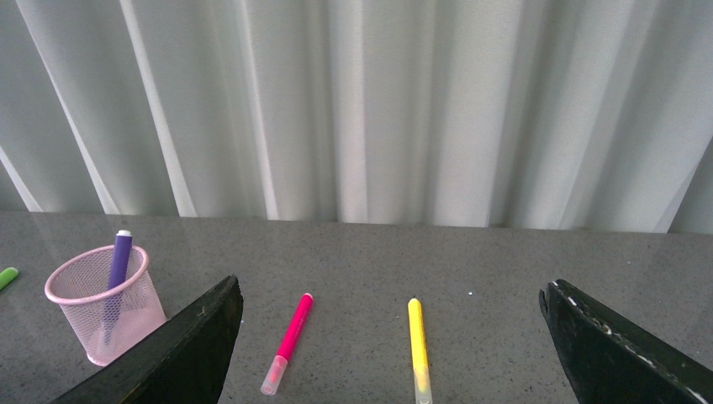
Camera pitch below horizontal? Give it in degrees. 26°
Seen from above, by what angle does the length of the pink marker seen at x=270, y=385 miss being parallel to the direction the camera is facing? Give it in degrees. 12°
